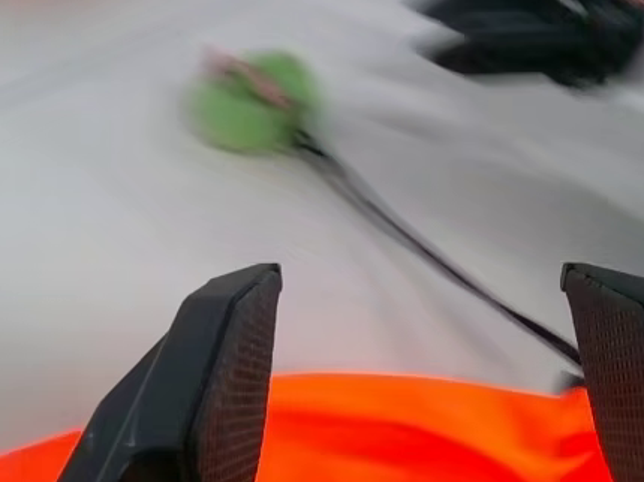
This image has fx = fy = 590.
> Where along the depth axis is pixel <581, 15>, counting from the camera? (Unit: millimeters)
approx. 252 millimeters
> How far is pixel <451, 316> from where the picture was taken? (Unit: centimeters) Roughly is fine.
approx. 23 centimeters
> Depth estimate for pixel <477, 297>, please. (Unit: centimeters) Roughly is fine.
approx. 25 centimeters
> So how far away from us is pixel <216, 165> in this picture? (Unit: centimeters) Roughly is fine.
approx. 27 centimeters
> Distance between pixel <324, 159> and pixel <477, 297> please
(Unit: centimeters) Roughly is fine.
approx. 10 centimeters
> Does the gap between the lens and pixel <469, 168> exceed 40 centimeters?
no
